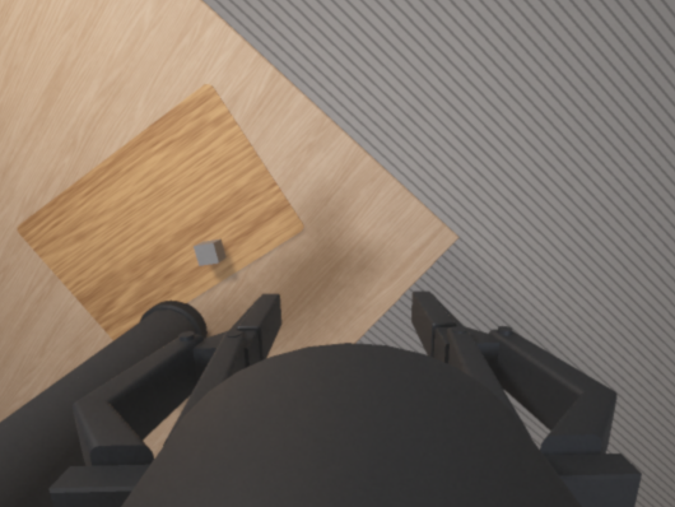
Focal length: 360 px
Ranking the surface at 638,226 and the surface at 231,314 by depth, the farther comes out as the surface at 638,226.
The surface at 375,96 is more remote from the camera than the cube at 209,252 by 0.65 meters.
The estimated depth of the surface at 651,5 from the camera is 1.01 meters.
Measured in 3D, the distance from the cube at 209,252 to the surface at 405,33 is 0.95 meters.
